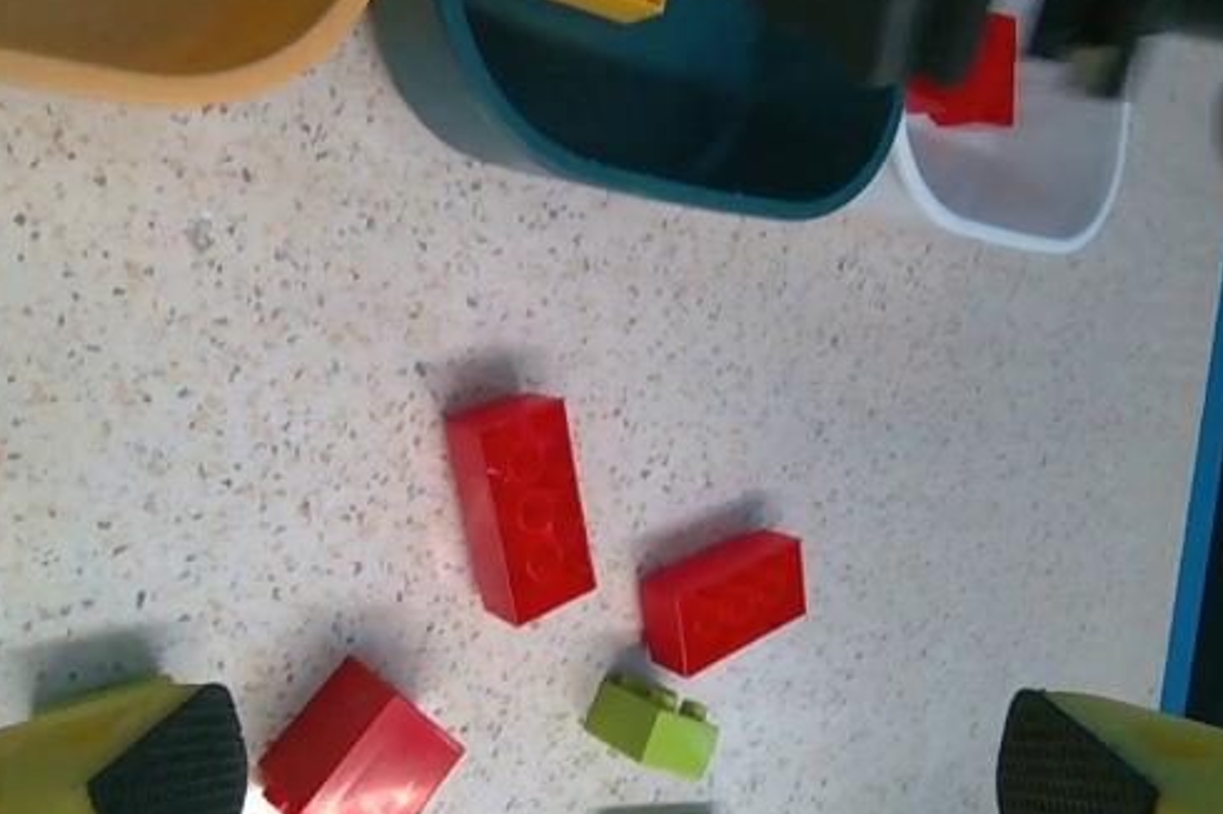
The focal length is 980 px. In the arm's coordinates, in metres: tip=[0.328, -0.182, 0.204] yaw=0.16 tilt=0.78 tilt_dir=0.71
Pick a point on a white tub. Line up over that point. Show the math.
White tub: at (1032, 186)
Where the gripper would land: (125, 463)
Error right in the image ≈ 0.355 m
Error up in the image ≈ 0.089 m
Image right, in the arm's axes = (cos(yaw), sin(yaw)) = (cos(0.16), sin(0.16)) = (0.987, 0.159)
Image up, in the arm's axes = (-sin(yaw), cos(yaw)) = (-0.159, 0.987)
Move = error right × image right + error up × image up = 0.355 × (0.987, 0.159) + 0.089 × (-0.159, 0.987) = (0.336, 0.144) m
Goal = tip + move = (0.328, -0.182) + (0.336, 0.144) = (0.664, -0.038) m
Length of the move = √(0.336² + 0.144²) = 0.366 m
Lined up already (within 0.02 m)? 0.366 ≥ 0.02, so no
